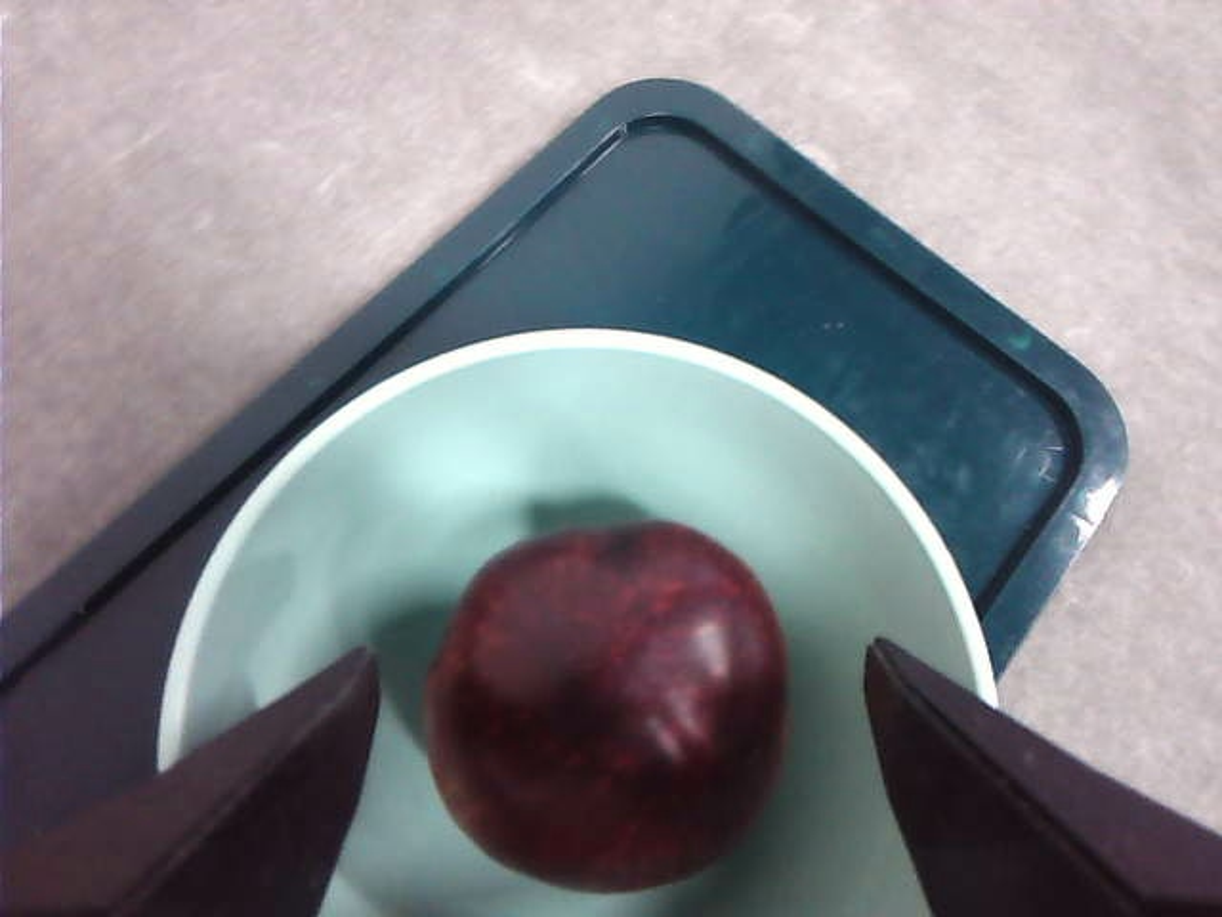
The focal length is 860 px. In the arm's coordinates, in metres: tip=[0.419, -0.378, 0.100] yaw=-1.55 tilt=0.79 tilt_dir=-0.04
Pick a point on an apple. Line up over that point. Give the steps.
Apple: pixel (604, 696)
Going straight down, the gripper lands at: (629, 677)
Gap right in the image ≈ -0.004 m
Gap up in the image ≈ -0.003 m
Image right, in the arm's axes = (cos(yaw), sin(yaw)) = (cos(-1.55), sin(-1.55)) = (0.021, -1.000)
Image up, in the arm's axes = (-sin(yaw), cos(yaw)) = (1.000, 0.021)
Move = gap right × image right + gap up × image up = -0.004 × (0.021, -1.000) + (-0.003) × (1.000, 0.021) = (-0.003, 0.004) m
New position = tip + move = (0.419, -0.378) + (-0.003, 0.004) = (0.416, -0.374) m
Distance to move = √((-0.003)² + 0.004²) = 0.005 m
Lined up before moving (within 0.02 m)? 0.005 < 0.02, so yes
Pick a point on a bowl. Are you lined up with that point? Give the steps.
Bowl: pixel (503, 440)
Going straight down, the gripper lands at: (629, 677)
Gap right in the image ≈ -0.023 m
Gap up in the image ≈ 0.048 m
Image right, in the arm's axes = (cos(yaw), sin(yaw)) = (cos(-1.55), sin(-1.55)) = (0.021, -1.000)
Image up, in the arm's axes = (-sin(yaw), cos(yaw)) = (1.000, 0.021)
Move = gap right × image right + gap up × image up = -0.023 × (0.021, -1.000) + 0.048 × (1.000, 0.021) = (0.048, 0.024) m
New position = tip + move = (0.419, -0.378) + (0.048, 0.024) = (0.467, -0.354) m
Distance to move = √(0.048² + 0.024²) = 0.054 m
Lined up (within 0.02 m)? 0.054 ≥ 0.02, so no
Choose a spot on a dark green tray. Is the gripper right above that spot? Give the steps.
Dark green tray: pixel (669, 218)
Going straight down, the gripper lands at: (629, 677)
Gap right in the image ≈ 0.014 m
Gap up in the image ≈ 0.127 m
Image right, in the arm's axes = (cos(yaw), sin(yaw)) = (cos(-1.55), sin(-1.55)) = (0.021, -1.000)
Image up, in the arm's axes = (-sin(yaw), cos(yaw)) = (1.000, 0.021)
Move = gap right × image right + gap up × image up = 0.014 × (0.021, -1.000) + 0.127 × (1.000, 0.021) = (0.127, -0.011) m
New position = tip + move = (0.419, -0.378) + (0.127, -0.011) = (0.546, -0.389) m
Distance to move = √(0.127² + (-0.011)²) = 0.127 m
Lined up (within 0.02 m)? 0.127 ≥ 0.02, so no
